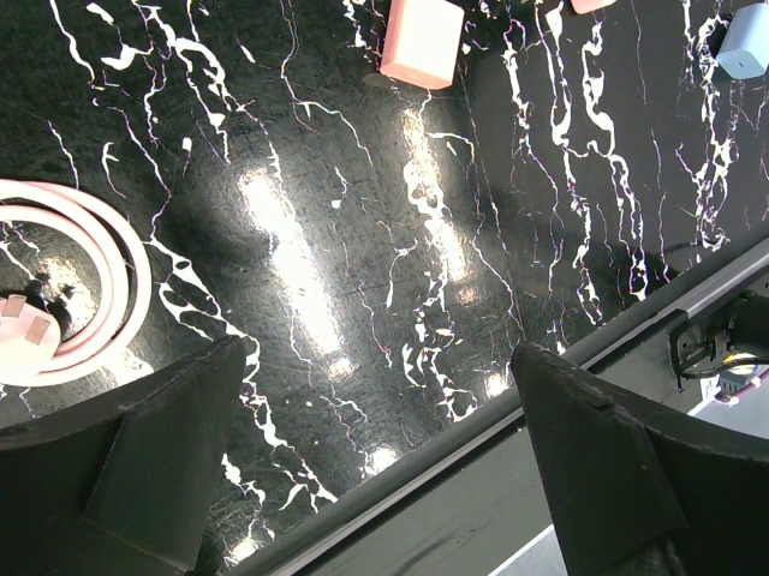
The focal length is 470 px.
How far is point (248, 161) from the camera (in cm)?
26.5
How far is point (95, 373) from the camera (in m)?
0.254
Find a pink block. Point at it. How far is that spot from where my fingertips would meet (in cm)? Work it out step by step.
Where the fingertips would meet: at (380, 353), depth ≈ 14.9 cm
Pink block: at (423, 27), depth ≈ 26.5 cm
Ahead = object depth − fingertip depth = 26.5 − 14.9 = 11.6 cm
Right of the fingertips ≈ 2.3 cm
Down from the fingertips ≈ -17.1 cm
Total distance = √(ahead² + right² + down²) = √(11.6² + 2.3² + (-17.1)²) = 20.8 cm
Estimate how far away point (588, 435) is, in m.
0.099
